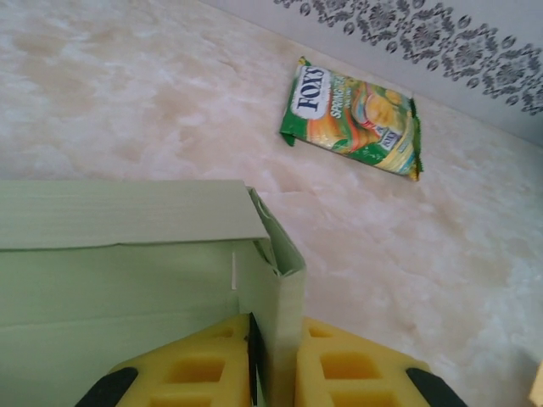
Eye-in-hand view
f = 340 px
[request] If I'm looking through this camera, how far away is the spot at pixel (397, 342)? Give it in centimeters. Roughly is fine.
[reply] ~23 cm
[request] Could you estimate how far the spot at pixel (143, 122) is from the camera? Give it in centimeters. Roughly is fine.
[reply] ~28 cm
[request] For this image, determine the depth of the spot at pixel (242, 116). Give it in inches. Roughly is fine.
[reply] ~13 in
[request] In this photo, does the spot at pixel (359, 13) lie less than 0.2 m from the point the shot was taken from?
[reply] no
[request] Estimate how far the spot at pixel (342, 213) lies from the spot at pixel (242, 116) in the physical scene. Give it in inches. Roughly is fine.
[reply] ~5 in
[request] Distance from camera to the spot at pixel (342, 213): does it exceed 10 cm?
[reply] yes
